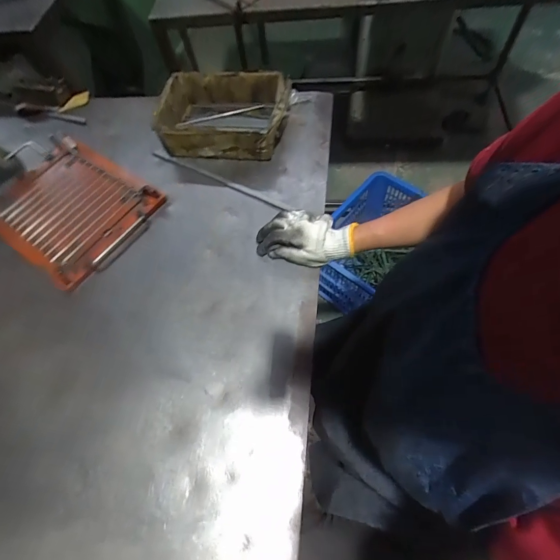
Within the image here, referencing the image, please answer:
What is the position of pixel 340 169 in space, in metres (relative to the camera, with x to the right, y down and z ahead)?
(0.266, -0.484, 1.472)

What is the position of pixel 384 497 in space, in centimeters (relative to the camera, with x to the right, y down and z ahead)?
(14.5, 30.3, 46.8)

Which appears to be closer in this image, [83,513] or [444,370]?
[444,370]

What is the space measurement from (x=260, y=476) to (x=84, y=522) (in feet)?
0.75

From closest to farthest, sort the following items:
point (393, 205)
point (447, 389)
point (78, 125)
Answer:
point (447, 389) < point (78, 125) < point (393, 205)

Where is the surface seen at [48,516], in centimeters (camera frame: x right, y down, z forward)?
(-29.9, 30.6, 43.5)

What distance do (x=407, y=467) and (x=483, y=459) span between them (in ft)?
0.29

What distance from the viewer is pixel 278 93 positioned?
711 mm

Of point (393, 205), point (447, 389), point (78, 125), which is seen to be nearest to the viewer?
point (447, 389)

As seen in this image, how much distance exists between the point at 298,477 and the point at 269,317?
0.739 feet

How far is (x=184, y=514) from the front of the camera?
42.8 centimetres

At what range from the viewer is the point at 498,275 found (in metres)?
0.24

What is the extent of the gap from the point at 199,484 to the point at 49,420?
0.812 ft

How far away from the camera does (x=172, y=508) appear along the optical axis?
0.43m

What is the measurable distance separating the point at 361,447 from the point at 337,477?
104mm

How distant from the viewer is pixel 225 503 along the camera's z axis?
43.4cm

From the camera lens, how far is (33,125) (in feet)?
2.56

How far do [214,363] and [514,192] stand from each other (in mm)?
420

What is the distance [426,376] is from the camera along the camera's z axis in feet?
0.93

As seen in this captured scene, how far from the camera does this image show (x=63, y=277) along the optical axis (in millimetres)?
571

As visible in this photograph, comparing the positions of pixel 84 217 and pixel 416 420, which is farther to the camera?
pixel 84 217

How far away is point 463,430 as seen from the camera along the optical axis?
24.1cm
